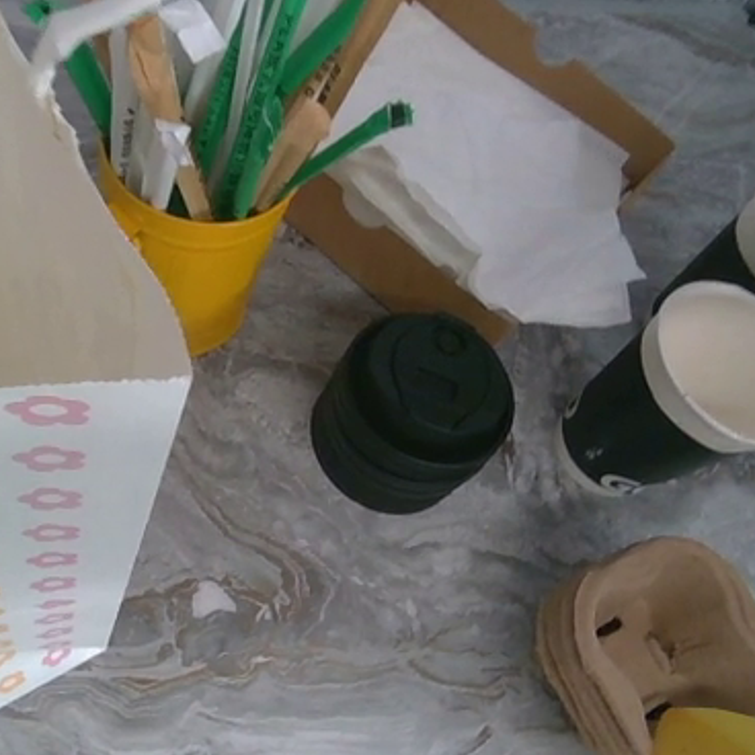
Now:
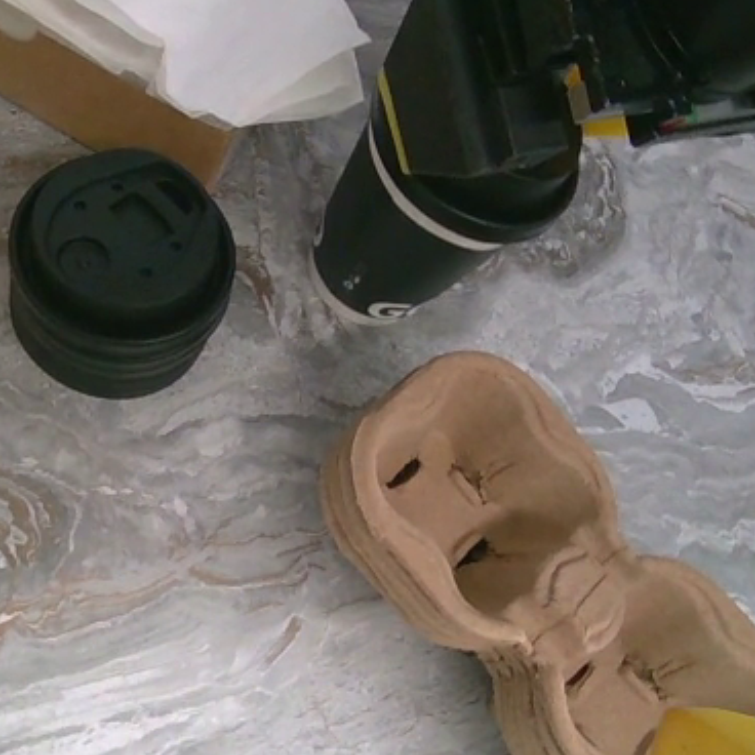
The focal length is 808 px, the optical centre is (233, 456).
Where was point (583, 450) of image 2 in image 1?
out of view
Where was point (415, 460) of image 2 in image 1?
[617, 620]
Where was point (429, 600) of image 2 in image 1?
[622, 734]
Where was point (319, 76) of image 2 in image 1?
[596, 296]
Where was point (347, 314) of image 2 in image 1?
[581, 481]
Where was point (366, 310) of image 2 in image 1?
[598, 480]
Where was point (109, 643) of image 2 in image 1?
[336, 702]
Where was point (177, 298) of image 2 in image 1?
[458, 443]
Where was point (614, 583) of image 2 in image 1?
out of view
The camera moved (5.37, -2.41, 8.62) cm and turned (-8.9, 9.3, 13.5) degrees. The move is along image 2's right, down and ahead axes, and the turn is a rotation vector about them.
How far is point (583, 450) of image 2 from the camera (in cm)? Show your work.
Same point in image 1: out of view, so can't triangulate
Estimated depth: about 32.9 cm
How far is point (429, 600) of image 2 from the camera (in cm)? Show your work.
Same point in image 1: (622, 734)
Lens distortion: small
Without the rotation = (622, 734) rotated by (8.9, -9.3, -13.5) degrees = (497, 514)
Shift in y = 514 - 600 = -86 px
Pixels from centre = 514 - 456 = 58 px
Depth = (focal length * move down - pixels from centre * move ahead) / shift = (808 * (-2.41) - 58 * 8.62) / (-86) = (-1947.28 - 499.96) / (-86) = -2447.24 / (-86) = 28.5 cm
